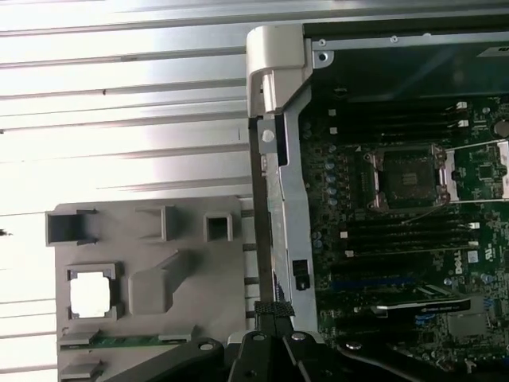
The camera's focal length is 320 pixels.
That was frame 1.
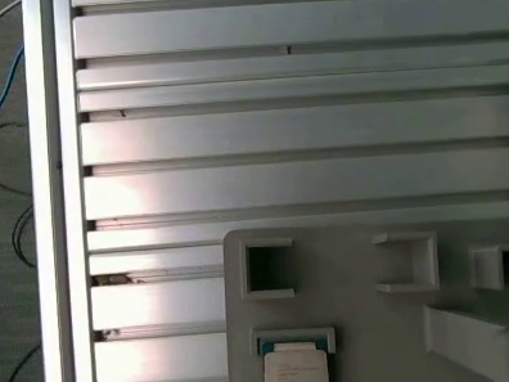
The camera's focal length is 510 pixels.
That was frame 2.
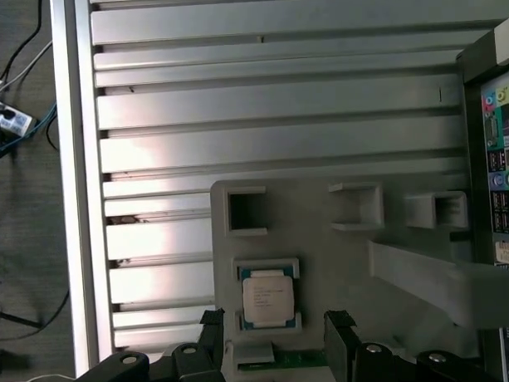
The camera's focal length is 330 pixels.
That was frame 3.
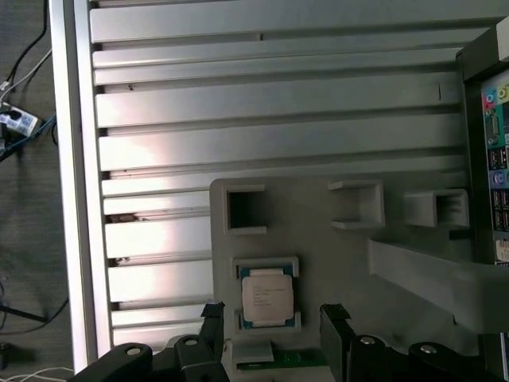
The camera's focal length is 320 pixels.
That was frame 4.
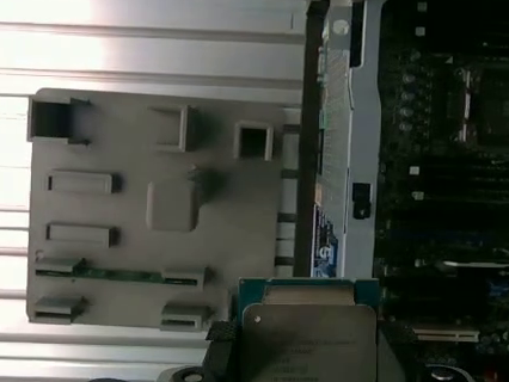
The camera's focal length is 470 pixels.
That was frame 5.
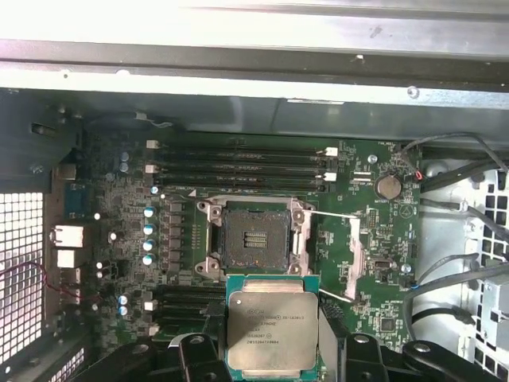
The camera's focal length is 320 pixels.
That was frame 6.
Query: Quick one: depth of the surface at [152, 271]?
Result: 27.9 centimeters
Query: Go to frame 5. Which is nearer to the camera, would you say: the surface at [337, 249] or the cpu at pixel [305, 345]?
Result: the cpu at pixel [305, 345]
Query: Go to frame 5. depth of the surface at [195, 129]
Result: 40.8 centimeters
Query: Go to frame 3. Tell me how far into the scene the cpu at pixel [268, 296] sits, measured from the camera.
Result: 27.7 centimeters
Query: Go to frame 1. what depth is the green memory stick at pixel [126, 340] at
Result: 35.0 centimeters
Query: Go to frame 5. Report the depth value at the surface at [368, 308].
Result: 14.5 centimeters
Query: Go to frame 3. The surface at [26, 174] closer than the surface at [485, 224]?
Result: no
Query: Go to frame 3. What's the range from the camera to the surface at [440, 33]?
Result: 31.0 centimeters
